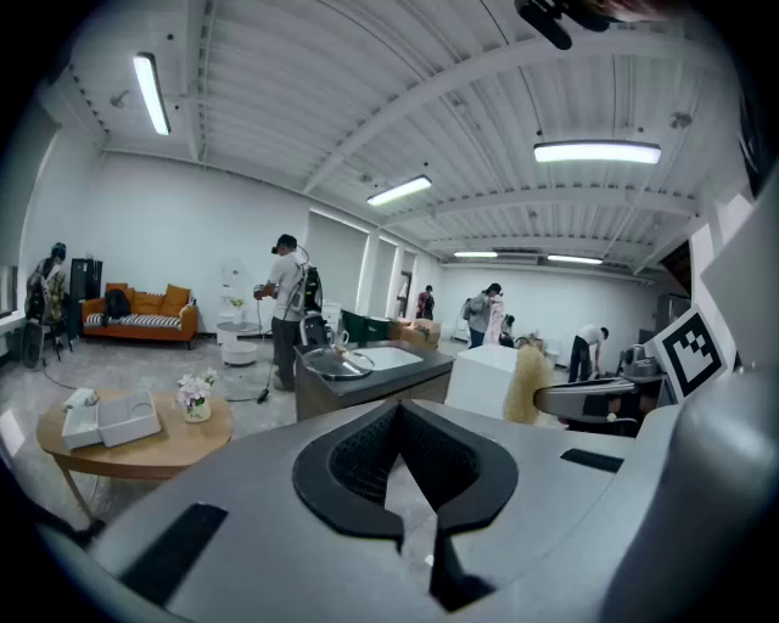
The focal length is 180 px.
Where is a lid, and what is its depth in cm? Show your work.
Position in the image: (336, 364)
Edges: (303, 363), (373, 363)
Span in pixels = 373 - 303 = 70 px
Real span ≈ 29.9 cm
Depth = focal length × real span / span in pixels = 180 × 29.9 / 70 = 76.9 cm
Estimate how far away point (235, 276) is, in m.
2.349
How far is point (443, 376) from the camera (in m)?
1.020
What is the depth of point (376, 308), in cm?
476.5
